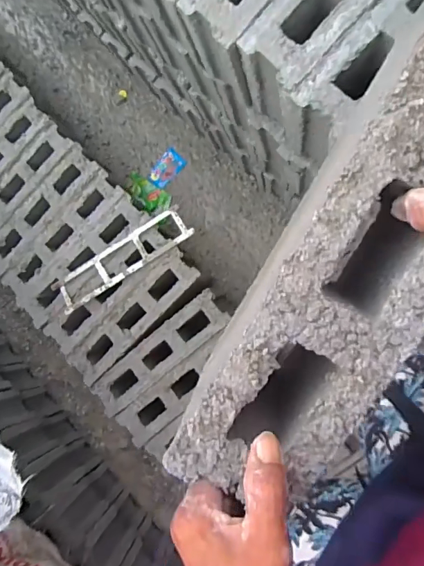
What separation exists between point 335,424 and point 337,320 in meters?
0.071

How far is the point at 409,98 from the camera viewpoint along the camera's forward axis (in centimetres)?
24.9

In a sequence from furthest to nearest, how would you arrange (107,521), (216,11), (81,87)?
(81,87)
(107,521)
(216,11)

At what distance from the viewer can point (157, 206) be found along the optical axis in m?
1.402

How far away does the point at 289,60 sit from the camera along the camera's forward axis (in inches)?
21.14

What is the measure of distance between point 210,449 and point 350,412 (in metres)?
0.096

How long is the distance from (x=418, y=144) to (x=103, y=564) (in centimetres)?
104.7

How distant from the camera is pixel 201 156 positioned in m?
1.398

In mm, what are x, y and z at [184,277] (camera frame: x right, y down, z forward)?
(-68, -15, 1102)

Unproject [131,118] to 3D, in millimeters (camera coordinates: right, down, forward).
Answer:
(-261, -532, 1442)

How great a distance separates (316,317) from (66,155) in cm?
107.9

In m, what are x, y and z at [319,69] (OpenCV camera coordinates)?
(0.128, -0.253, 0.528)

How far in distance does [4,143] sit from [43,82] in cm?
41.1

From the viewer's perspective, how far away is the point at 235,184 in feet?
4.502

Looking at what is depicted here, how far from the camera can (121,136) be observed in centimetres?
144.6

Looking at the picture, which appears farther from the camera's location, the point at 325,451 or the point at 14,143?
the point at 14,143

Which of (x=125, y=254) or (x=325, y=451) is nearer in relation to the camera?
(x=325, y=451)

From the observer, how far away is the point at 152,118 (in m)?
1.433

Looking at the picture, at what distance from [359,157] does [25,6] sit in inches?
67.78

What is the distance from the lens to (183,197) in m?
1.402

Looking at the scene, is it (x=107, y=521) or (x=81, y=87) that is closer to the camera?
(x=107, y=521)

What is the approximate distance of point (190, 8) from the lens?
0.568 m

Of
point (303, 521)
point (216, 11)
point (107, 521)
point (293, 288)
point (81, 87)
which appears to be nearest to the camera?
point (293, 288)
